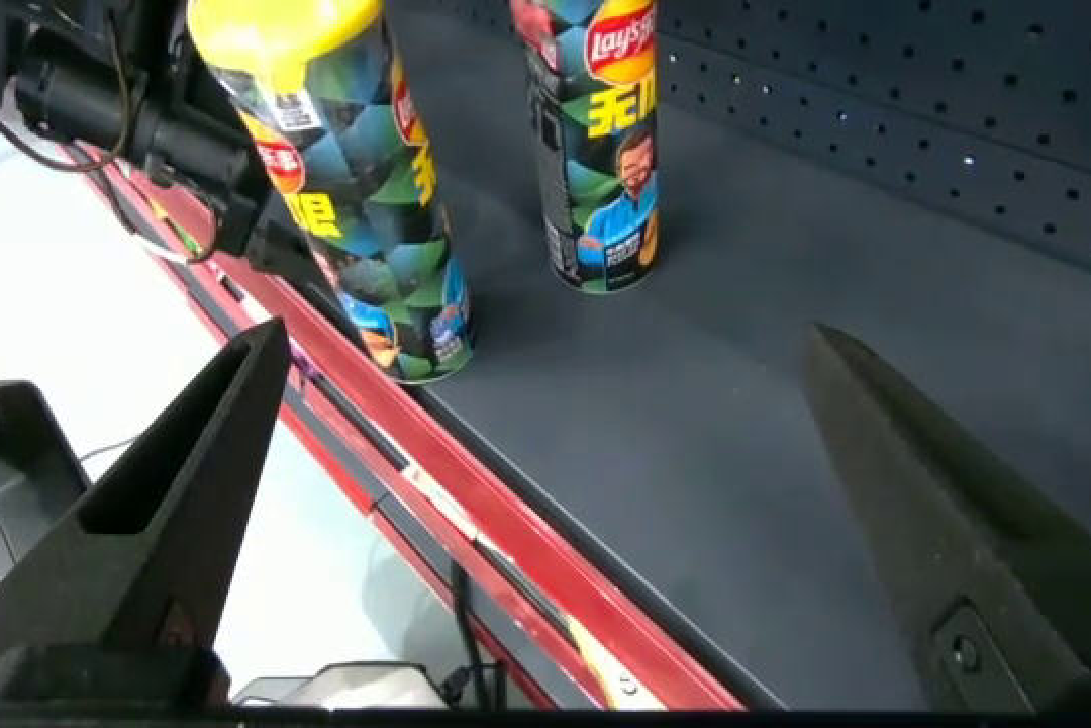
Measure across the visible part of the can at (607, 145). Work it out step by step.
Real size ~ 5.6 cm
Opposite edges: (536, 146), (655, 145)
Size in pixels = sqrt((655 - 536)**2 + (146 - 145)**2) = 119 px
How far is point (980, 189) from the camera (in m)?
0.372
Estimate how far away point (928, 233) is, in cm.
38.3
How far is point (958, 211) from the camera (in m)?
0.389
